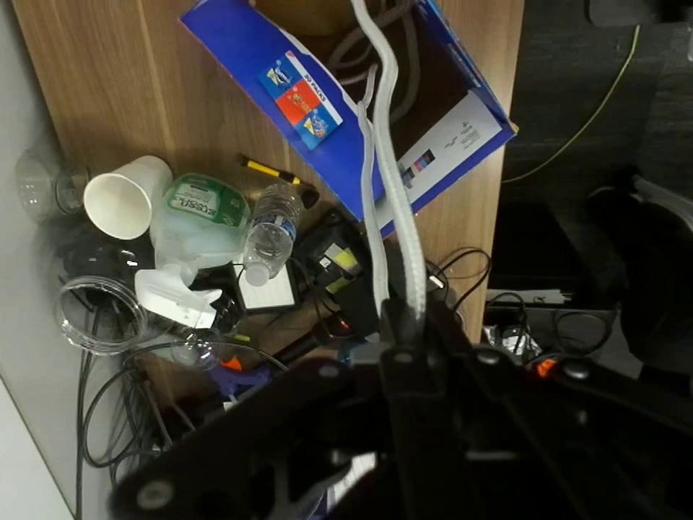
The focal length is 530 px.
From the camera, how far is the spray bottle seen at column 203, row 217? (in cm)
65.3
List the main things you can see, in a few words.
Open box, spray bottle, water bottle, cup, clear jars, cables, pale cords
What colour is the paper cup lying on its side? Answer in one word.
White
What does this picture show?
A wrist or gripper camera looks down at a cluttered wooden surface with an open cardboard box, bottles, a cup, jars and cables, with pale cords running across the view.
